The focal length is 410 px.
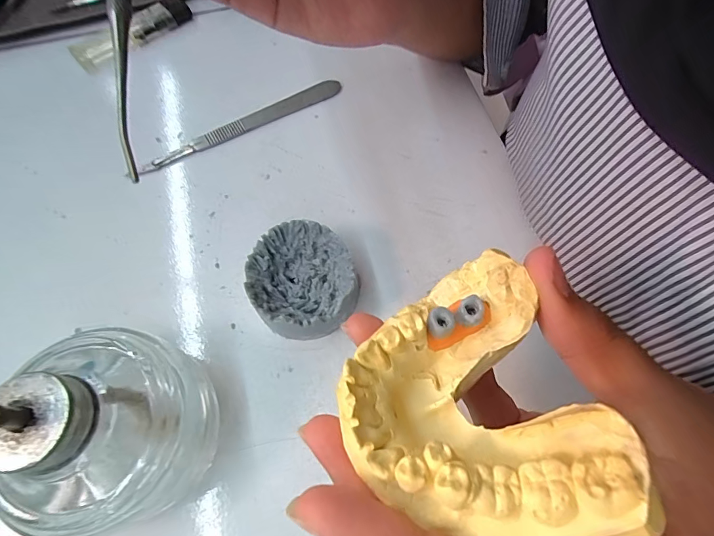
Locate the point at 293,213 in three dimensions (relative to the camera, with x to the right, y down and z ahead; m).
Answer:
(-0.036, -0.030, 0.231)

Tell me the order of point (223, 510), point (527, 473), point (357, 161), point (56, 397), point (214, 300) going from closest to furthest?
point (527, 473) → point (56, 397) → point (223, 510) → point (214, 300) → point (357, 161)

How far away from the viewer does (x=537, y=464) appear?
0.263 ft

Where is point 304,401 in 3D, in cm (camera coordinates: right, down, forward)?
(-2.4, 6.2, 19.0)

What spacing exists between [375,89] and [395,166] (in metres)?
0.061

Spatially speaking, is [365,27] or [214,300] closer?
[365,27]

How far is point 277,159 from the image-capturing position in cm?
24.5

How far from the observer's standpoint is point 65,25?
28.6 centimetres

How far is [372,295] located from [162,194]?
0.135 metres

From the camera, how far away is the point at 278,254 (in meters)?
0.201

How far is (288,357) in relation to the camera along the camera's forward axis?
7.80 inches

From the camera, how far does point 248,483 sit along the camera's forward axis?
17.7cm

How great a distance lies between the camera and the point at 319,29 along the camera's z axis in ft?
0.568

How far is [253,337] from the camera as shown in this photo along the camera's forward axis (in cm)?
20.3

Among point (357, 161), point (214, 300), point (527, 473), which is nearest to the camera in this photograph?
point (527, 473)

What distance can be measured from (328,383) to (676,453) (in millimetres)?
130

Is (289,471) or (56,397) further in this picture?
(289,471)

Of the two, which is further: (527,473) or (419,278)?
(419,278)

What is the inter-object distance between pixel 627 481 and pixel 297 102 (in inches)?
10.00

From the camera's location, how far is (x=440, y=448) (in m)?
0.084

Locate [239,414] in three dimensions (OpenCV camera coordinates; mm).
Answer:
(-54, 67, 188)

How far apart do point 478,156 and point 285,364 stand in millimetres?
165

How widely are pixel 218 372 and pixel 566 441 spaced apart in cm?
15.6
